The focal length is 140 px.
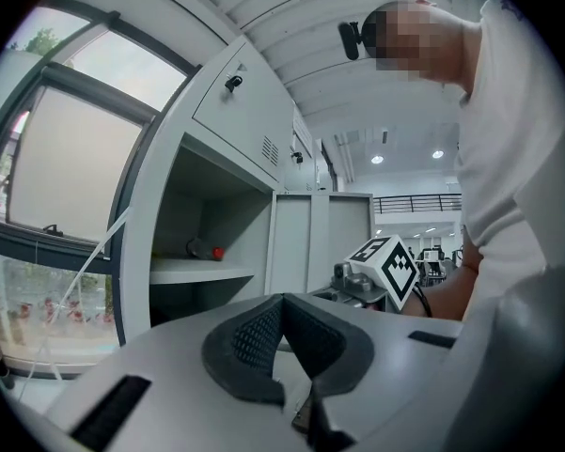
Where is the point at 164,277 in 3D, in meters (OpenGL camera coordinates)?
(-0.188, -0.082, -0.178)

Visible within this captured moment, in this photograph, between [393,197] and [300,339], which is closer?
[300,339]

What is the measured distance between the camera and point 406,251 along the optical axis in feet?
0.469

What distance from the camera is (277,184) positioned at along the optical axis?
0.398 meters

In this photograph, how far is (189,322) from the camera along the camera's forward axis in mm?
62

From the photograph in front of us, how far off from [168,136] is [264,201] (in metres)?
0.290

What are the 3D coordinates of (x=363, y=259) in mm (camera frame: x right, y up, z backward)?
(103, -43, -165)

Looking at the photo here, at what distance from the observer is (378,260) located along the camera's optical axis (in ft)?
0.443

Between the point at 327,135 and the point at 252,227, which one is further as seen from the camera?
the point at 327,135

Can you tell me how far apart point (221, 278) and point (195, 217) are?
15.41 inches

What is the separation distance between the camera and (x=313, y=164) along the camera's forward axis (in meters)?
0.698

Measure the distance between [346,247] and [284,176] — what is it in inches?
10.90

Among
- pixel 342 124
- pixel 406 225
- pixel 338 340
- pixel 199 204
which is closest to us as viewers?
pixel 338 340

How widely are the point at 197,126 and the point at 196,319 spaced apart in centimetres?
26.9

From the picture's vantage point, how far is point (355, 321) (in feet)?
0.210

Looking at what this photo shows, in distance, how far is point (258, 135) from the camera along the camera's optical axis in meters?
0.322

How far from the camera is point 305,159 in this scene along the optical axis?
1.951 feet

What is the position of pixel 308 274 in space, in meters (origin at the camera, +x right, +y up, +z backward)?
(0.064, -0.118, -0.330)

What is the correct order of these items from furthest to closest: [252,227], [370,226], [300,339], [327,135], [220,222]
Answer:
[327,135] → [220,222] → [252,227] → [370,226] → [300,339]

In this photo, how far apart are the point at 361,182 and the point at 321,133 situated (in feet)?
16.617

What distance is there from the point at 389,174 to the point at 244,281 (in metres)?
7.002

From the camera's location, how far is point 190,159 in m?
0.235

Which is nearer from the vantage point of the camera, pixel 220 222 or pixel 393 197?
pixel 220 222
